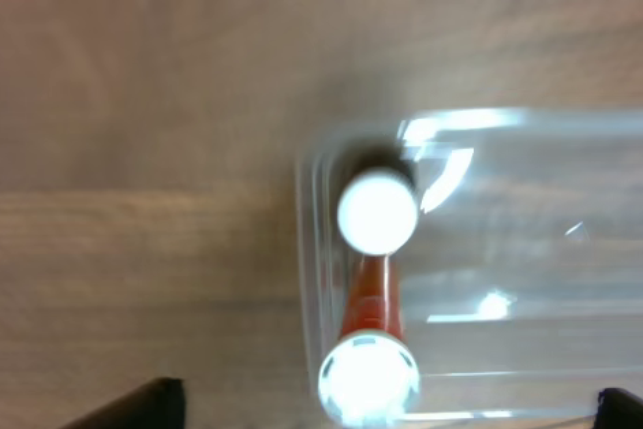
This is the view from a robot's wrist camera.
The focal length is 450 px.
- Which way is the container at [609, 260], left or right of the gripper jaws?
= right
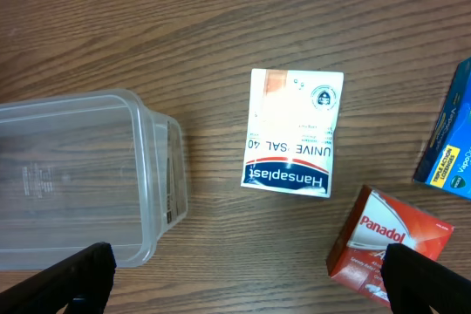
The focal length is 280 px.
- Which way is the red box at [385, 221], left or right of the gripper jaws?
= right
